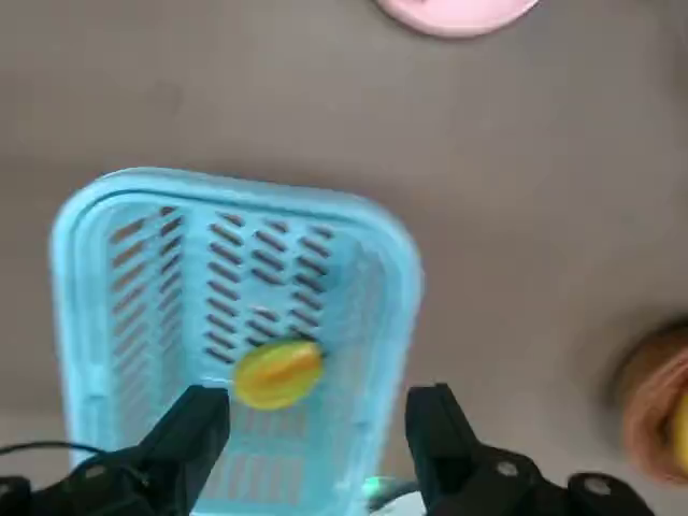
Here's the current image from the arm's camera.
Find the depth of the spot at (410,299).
I'd estimate 27.6 cm.
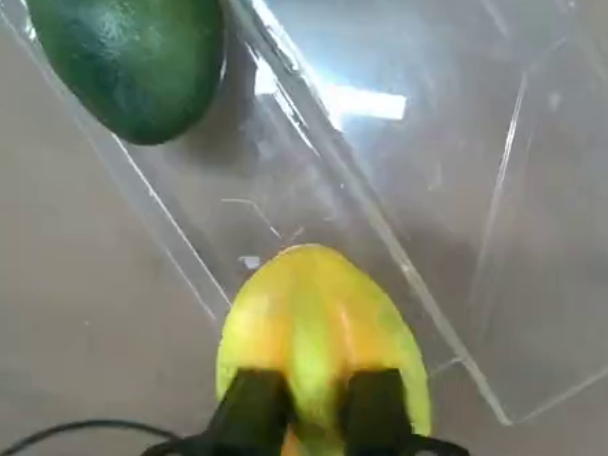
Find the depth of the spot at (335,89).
I'd estimate 23.6 cm.
